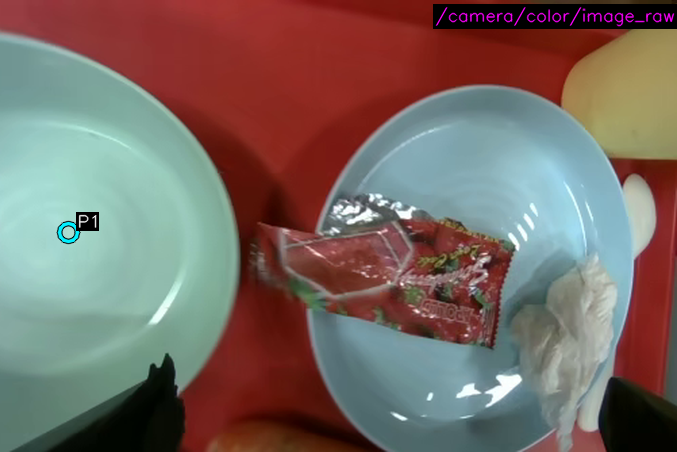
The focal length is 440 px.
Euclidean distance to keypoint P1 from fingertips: 14.4 centimetres
